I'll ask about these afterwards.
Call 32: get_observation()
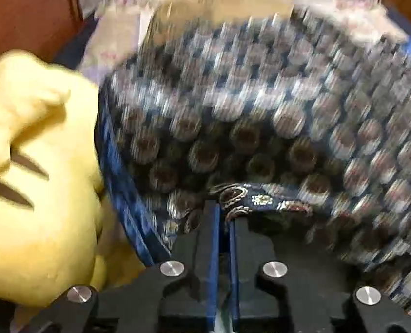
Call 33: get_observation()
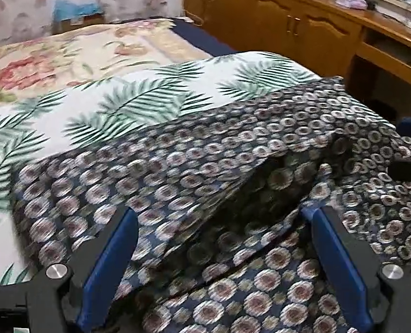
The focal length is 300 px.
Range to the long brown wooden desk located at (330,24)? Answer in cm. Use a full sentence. The range from the camera to the long brown wooden desk located at (330,24) is 123.2 centimetres.
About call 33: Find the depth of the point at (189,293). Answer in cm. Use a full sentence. The z-distance from the camera to the point at (189,293) is 17.8 centimetres.
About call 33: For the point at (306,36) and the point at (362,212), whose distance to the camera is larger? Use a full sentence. Seen from the camera, of the point at (306,36) and the point at (362,212) the further one is the point at (306,36).
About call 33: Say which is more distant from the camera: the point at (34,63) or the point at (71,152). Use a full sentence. Between the point at (71,152) and the point at (34,63), the one that lies farther from the camera is the point at (34,63).
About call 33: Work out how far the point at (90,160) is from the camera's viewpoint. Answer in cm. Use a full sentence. Seen from the camera, the point at (90,160) lies at a depth of 25.1 centimetres.
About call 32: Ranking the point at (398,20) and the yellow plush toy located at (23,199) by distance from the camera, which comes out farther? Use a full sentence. Depth comparison of the point at (398,20) and the yellow plush toy located at (23,199): the farther is the point at (398,20).
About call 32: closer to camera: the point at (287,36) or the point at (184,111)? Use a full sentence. Between the point at (287,36) and the point at (184,111), the lens is nearest to the point at (184,111).
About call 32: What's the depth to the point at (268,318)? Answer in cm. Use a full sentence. Measured from the camera, the point at (268,318) is 6.5 centimetres away.
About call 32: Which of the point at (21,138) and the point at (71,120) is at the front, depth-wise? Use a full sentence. In the depth comparison of the point at (21,138) and the point at (71,120), the closer one is the point at (21,138).
